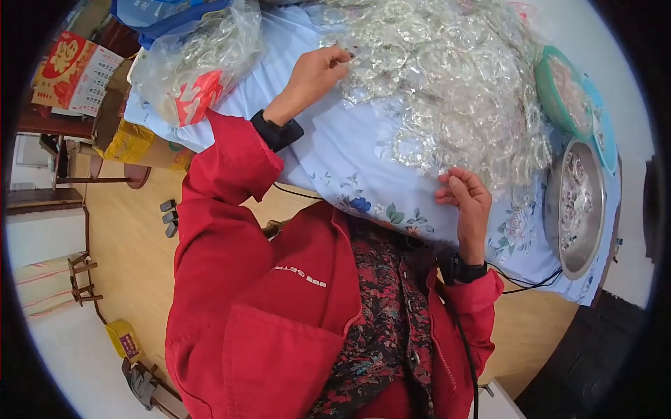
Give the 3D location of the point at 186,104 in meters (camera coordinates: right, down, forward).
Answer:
(-0.280, -0.196, 0.296)

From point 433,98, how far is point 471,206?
0.661ft

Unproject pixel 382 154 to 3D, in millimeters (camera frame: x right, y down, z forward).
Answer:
(83, -93, 353)

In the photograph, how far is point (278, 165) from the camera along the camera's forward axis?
290mm

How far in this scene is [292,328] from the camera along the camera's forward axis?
0.126 meters

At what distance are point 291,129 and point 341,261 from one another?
21.5 centimetres

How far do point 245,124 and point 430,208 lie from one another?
32.3 cm

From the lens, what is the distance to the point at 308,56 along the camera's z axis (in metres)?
0.241

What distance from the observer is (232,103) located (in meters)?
0.367

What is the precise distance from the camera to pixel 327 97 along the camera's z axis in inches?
13.63

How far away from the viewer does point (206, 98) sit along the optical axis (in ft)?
1.035

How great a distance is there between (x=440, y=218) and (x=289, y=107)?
1.004 feet

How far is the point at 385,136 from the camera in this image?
0.350m

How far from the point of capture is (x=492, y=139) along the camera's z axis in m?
0.285

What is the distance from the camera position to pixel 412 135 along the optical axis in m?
0.338

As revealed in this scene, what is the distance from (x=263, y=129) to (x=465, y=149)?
32.1cm

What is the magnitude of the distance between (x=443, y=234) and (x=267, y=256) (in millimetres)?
302

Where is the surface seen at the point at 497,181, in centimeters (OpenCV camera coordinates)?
(30.6, -5.0, 31.3)
